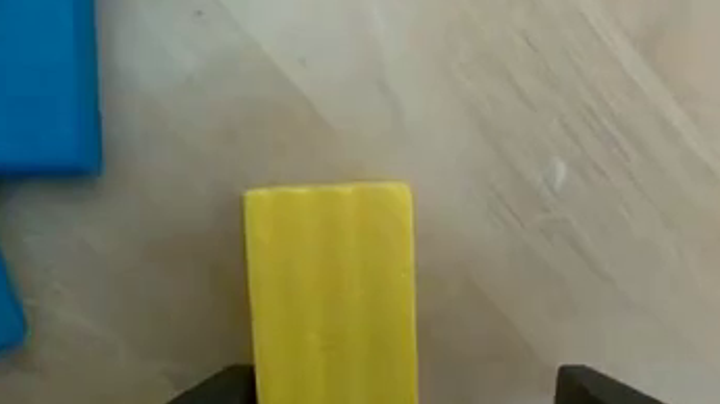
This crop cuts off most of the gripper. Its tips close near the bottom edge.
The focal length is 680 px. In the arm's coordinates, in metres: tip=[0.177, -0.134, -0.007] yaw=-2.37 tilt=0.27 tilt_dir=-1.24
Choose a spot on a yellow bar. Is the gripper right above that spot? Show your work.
Yellow bar: at (333, 377)
Spot straight below the gripper: (408, 388)
Gap right in the image ≈ -0.013 m
Gap up in the image ≈ 0.005 m
Image right, in the arm's axes = (cos(yaw), sin(yaw)) = (cos(-2.37), sin(-2.37)) = (-0.717, -0.697)
Image up, in the arm's axes = (-sin(yaw), cos(yaw)) = (0.697, -0.717)
Move = gap right * image right + gap up * image up = -0.013 * (-0.717, -0.697) + 0.005 * (0.697, -0.717) = (0.013, 0.005) m
Goal = tip + move = (0.177, -0.134) + (0.013, 0.005) = (0.190, -0.129) m
Length of the move = sqrt(0.013^2 + 0.005^2) = 0.014 m
Lined up (within 0.02 m)? 0.014 < 0.02, so yes
